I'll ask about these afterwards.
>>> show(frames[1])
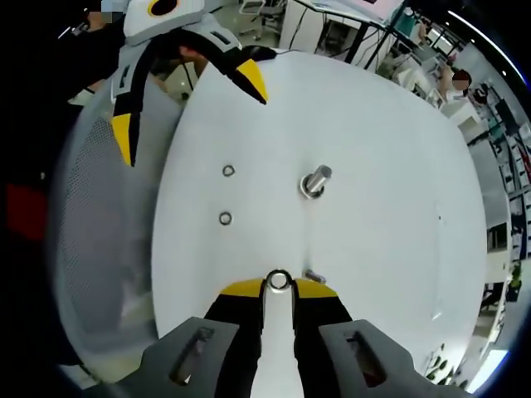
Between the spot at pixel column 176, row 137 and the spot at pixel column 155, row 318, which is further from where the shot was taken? spot at pixel column 176, row 137
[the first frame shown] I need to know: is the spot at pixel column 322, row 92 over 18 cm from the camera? yes
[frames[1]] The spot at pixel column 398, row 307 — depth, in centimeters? 21.7
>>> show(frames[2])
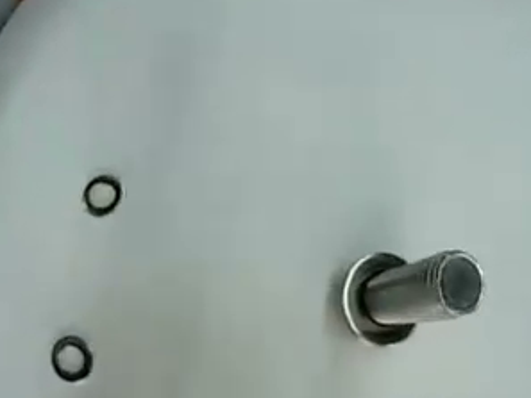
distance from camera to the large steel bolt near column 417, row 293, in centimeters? 10.0
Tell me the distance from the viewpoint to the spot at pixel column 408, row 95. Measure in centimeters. 19.2
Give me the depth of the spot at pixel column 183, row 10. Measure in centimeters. 19.5
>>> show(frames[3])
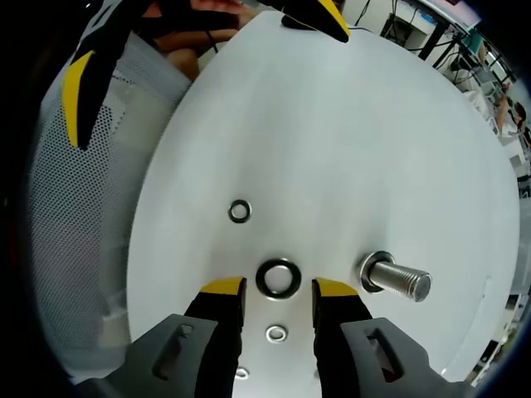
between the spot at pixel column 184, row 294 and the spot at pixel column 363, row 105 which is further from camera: spot at pixel column 363, row 105
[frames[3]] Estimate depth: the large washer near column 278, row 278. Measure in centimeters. 12.7
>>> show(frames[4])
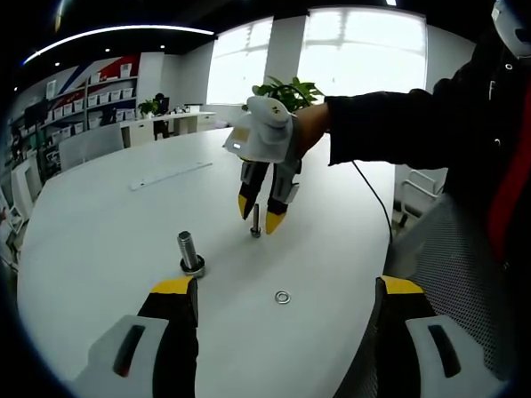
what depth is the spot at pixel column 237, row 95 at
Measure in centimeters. 294.1
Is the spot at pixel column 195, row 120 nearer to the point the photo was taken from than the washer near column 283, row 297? no
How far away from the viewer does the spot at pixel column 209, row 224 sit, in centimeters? 33.0
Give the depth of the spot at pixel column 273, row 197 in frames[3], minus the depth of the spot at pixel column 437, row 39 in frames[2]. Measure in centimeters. -7.8
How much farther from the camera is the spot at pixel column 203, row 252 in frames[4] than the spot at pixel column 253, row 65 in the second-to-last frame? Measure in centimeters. 10.5
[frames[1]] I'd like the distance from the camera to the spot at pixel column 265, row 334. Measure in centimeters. 19.6
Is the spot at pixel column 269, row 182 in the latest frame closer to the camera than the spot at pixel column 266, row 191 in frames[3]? no
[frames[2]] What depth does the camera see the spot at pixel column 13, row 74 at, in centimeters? 17.2
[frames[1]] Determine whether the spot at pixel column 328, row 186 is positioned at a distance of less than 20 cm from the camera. no
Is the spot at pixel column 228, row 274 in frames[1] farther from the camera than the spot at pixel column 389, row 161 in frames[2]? yes
